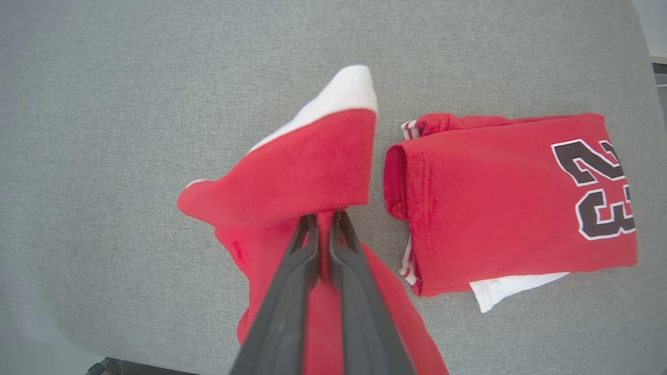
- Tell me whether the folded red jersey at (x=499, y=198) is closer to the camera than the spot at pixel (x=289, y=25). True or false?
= true
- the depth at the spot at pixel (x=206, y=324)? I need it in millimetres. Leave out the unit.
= 249
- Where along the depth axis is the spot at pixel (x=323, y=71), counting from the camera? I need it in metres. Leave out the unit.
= 0.258
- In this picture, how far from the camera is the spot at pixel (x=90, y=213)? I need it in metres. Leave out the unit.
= 0.257
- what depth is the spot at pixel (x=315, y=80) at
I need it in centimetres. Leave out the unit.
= 25.7
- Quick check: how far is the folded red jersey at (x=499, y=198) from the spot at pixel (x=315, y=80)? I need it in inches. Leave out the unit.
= 7.8
